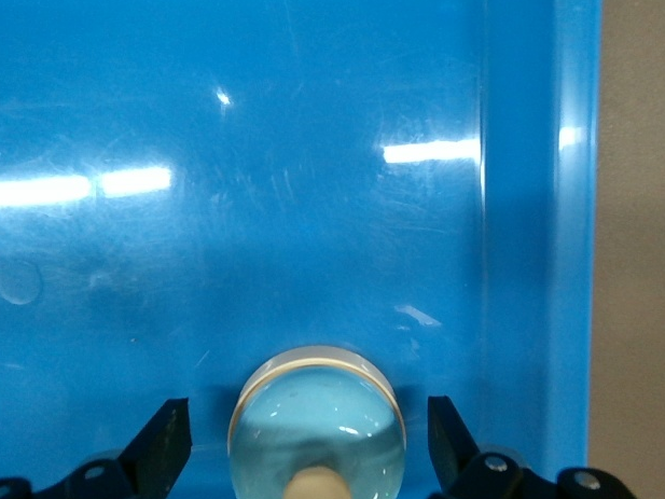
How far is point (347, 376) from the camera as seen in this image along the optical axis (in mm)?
140

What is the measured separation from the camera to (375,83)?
0.151m

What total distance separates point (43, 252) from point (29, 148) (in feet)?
0.125

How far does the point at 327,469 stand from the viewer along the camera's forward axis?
0.120 m

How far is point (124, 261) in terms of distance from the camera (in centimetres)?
15.5

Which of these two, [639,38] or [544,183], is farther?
[639,38]

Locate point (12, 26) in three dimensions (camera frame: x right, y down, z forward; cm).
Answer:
(-11.2, -7.8, 14.7)

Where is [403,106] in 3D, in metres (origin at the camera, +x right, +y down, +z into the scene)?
(0.026, -0.052, 0.151)

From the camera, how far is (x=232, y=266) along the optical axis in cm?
15.6

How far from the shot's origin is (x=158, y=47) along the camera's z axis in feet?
0.488

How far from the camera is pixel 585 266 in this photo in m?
0.129

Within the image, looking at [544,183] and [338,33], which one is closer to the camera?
[544,183]

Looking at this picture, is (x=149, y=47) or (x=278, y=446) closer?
(x=278, y=446)

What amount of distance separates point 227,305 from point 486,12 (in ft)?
0.467

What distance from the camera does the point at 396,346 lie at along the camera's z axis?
159mm

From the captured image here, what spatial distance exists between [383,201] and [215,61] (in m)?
0.078

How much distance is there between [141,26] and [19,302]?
11.1 centimetres

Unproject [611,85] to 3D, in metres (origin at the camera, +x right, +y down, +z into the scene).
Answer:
(0.105, -0.062, 0.155)

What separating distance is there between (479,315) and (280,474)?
90 millimetres

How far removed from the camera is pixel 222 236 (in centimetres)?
15.5

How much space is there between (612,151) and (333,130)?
107 mm
